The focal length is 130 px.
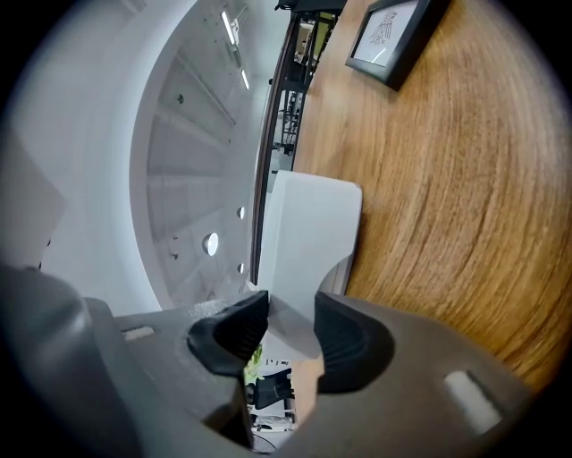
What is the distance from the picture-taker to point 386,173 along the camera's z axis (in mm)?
90

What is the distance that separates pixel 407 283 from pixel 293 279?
0.086 meters

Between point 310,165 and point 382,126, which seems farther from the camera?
point 310,165

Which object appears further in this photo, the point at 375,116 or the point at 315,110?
the point at 315,110

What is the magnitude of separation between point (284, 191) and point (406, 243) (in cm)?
10.3

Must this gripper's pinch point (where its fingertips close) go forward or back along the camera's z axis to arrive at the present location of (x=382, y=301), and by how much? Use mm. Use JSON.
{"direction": "back", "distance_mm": 29}

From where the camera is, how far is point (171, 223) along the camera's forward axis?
102.56 inches

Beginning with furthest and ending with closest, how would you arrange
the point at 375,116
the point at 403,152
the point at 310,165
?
the point at 310,165 > the point at 375,116 > the point at 403,152

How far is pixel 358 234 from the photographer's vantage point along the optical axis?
0.394 ft

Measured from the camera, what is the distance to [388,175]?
0.088 metres

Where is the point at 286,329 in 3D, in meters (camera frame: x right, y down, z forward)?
(-0.002, 0.099, 0.111)

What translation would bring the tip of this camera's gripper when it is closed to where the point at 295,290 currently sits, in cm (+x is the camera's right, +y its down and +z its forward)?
(1.3, 0.3, 0.6)

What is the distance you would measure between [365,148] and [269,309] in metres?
0.186

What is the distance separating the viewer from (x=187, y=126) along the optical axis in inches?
97.81

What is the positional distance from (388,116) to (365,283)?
14.7cm

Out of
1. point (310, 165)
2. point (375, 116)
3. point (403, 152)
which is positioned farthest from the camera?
point (310, 165)

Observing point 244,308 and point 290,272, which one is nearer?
point 244,308

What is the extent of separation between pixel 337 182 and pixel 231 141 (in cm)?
607.6

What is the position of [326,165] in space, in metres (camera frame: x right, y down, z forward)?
(0.071, -0.113, 0.229)

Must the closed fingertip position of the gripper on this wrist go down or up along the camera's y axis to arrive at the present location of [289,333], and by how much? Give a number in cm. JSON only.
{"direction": "down", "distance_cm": 5.1}

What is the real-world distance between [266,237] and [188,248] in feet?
13.898

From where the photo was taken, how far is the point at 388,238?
0.277 ft

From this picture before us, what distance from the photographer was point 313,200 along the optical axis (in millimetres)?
119

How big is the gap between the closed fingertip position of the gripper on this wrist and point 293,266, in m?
0.023

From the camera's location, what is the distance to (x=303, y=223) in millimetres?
117

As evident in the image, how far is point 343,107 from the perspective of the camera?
0.546 ft

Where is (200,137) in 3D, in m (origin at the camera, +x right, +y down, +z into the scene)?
(-2.598, -2.655, 3.162)
